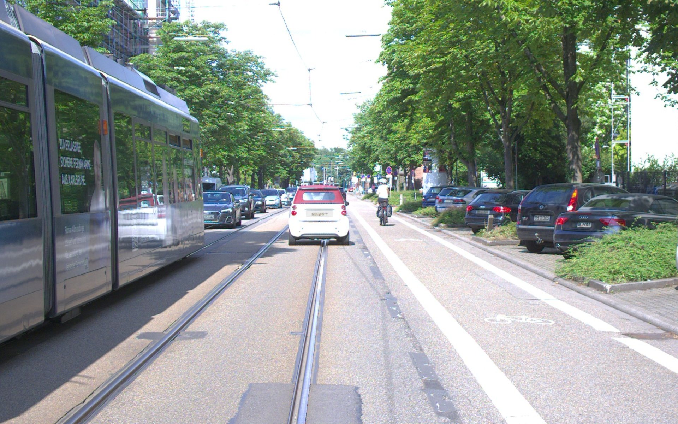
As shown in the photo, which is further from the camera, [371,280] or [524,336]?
[371,280]

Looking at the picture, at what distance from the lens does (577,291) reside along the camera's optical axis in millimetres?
18366

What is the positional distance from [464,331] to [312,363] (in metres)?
2.72

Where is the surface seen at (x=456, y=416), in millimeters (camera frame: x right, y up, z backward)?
(818, -1419, -8300)

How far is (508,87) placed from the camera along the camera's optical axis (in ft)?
168

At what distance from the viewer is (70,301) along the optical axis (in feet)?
39.2

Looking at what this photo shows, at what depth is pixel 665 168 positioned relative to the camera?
153 feet

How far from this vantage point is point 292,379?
31.7 feet

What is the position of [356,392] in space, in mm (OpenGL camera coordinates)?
(143, -1369, -9013)

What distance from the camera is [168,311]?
14.9m

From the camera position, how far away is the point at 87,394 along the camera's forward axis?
8925 millimetres

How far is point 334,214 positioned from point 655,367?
19862 mm

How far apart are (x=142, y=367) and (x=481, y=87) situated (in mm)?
41148

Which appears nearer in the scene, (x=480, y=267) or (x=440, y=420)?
(x=440, y=420)

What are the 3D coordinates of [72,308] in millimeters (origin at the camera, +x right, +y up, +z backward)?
(-2630, -995, -12043)

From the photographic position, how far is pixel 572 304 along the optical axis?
16.4 meters

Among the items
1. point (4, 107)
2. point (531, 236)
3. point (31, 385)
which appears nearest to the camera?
point (31, 385)

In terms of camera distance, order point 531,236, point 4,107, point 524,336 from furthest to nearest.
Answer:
1. point 531,236
2. point 524,336
3. point 4,107

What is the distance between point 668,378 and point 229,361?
12.3 ft

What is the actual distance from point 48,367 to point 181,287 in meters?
8.06

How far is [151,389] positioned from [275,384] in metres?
0.96

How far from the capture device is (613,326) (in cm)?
1385

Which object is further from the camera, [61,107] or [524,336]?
[524,336]
